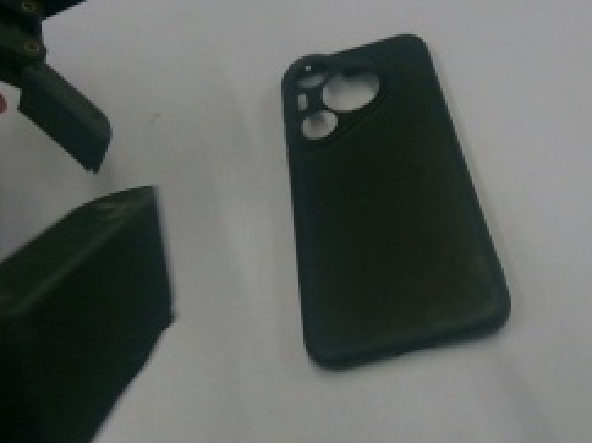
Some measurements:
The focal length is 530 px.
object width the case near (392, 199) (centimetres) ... 7.6
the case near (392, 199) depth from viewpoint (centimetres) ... 22.2
